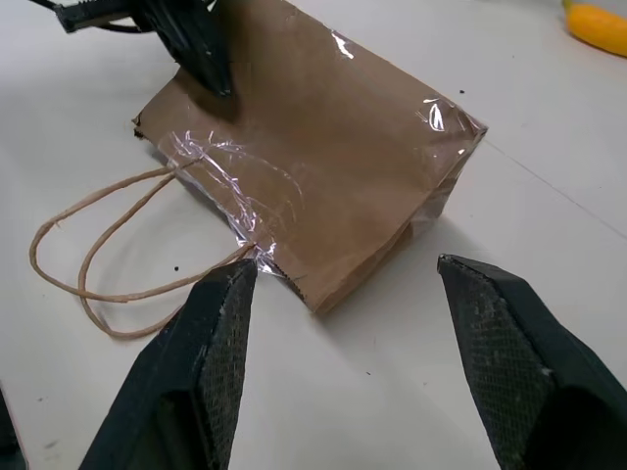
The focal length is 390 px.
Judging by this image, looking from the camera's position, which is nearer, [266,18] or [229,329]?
[229,329]

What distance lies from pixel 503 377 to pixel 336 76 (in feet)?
0.61

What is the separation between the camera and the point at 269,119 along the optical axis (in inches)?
9.32

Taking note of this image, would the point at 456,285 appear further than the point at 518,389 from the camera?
Yes

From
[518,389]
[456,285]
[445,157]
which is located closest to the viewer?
[518,389]

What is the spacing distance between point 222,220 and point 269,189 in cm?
4.6

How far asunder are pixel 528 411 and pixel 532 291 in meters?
0.02

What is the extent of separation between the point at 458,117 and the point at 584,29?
0.45m

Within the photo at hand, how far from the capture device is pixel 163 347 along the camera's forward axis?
0.211 ft

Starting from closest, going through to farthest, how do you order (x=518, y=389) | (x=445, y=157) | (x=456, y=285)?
(x=518, y=389) < (x=456, y=285) < (x=445, y=157)

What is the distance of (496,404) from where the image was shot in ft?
0.24

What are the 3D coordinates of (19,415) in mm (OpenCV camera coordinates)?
(-142, 88, 187)

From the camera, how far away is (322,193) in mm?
219

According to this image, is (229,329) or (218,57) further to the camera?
(218,57)

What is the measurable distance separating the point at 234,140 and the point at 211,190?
0.04m

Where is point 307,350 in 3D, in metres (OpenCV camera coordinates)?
(-0.001, 0.062, 0.210)

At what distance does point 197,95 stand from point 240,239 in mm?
103

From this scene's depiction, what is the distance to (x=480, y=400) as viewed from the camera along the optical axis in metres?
0.08

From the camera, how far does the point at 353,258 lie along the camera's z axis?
0.20m

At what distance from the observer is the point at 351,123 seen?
0.690 feet

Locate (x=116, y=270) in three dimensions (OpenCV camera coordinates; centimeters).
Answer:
(-11.5, 2.1, 23.0)

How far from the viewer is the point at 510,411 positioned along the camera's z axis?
0.07 metres

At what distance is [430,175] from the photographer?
0.635 feet
